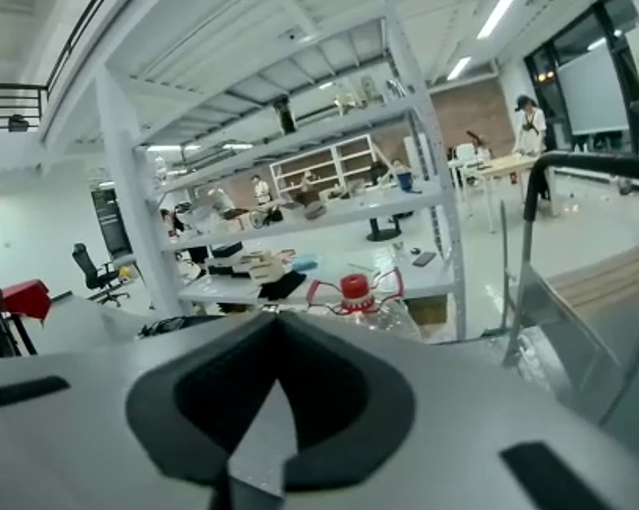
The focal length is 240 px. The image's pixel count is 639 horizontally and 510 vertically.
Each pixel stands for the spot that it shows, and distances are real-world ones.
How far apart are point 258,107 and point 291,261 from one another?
1206 millimetres

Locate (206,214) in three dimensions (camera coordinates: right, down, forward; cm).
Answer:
(-81.4, -27.5, 157.0)

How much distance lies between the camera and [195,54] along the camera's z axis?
5.548 ft

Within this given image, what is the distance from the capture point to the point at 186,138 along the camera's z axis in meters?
1.694

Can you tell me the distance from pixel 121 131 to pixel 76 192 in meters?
3.884

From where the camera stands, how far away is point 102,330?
189.8 cm

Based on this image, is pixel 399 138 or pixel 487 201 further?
pixel 399 138

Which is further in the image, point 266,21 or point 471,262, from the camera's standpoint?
point 471,262

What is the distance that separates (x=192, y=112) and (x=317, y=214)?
1.057m

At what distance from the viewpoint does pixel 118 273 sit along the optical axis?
337.1 cm

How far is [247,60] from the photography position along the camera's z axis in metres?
2.168

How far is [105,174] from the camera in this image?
14.028ft

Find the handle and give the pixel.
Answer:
(603, 168)

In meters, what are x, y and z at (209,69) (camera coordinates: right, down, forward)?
(-1.288, -2.213, 2.090)

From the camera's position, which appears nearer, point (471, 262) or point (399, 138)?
point (471, 262)

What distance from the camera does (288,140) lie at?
1009 mm

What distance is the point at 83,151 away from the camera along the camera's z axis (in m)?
2.491

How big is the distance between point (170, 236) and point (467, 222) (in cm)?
377.0
